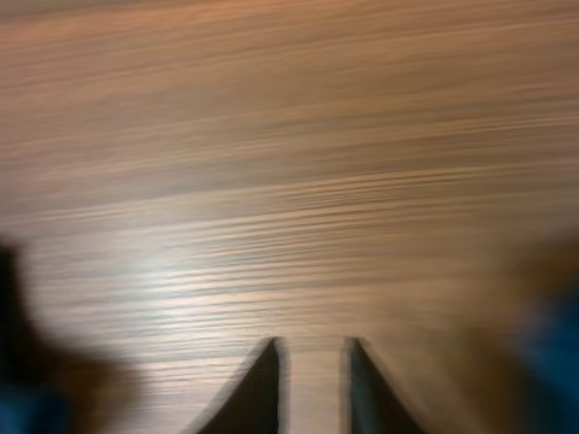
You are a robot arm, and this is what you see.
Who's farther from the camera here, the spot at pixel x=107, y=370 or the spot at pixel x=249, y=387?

spot at pixel x=107, y=370

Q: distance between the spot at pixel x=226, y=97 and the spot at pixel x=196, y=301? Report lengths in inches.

3.7

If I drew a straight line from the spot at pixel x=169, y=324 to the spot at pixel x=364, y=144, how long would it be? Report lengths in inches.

4.5

